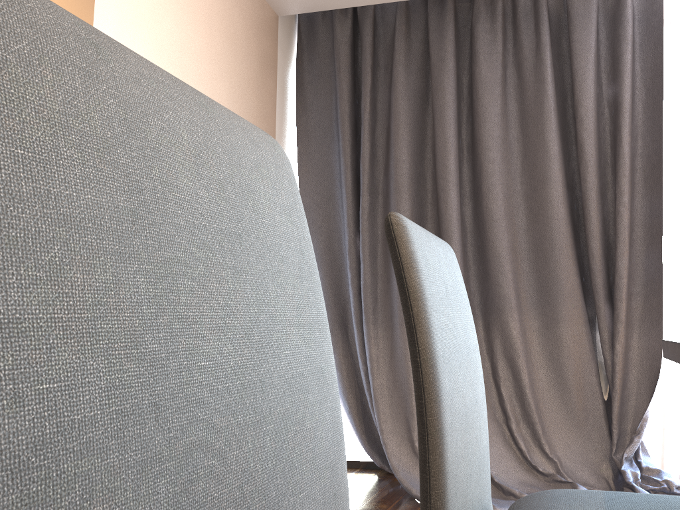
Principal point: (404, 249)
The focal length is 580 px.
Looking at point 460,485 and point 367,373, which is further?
point 367,373

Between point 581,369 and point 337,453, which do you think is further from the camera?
point 581,369

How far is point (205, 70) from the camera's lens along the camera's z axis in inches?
97.5

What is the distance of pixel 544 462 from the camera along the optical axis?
9.30ft

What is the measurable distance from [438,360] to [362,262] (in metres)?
2.33

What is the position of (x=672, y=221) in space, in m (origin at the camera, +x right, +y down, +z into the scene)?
(1.41, -0.15, 3.07)

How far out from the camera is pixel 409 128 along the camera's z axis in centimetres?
321

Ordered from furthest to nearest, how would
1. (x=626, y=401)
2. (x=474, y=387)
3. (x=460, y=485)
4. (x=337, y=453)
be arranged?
1. (x=626, y=401)
2. (x=474, y=387)
3. (x=460, y=485)
4. (x=337, y=453)

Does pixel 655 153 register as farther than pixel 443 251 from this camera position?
Yes

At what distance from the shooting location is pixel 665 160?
10.3ft

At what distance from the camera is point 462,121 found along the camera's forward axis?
10.7 feet

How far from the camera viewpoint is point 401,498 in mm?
2724

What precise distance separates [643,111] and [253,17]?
2065 millimetres

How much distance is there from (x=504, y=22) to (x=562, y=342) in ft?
5.80

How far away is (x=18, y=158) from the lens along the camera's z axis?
0.24 metres

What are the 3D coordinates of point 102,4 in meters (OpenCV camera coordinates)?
(-0.97, -0.79, 1.88)

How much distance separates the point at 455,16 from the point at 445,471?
3.00 metres

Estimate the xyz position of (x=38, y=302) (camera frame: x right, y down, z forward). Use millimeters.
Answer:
(-146, 21, 232)

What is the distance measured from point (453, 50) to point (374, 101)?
519mm

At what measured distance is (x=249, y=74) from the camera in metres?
2.87

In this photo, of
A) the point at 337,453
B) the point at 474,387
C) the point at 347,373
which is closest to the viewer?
the point at 337,453

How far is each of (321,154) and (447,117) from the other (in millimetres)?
796

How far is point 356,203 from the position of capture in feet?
10.7
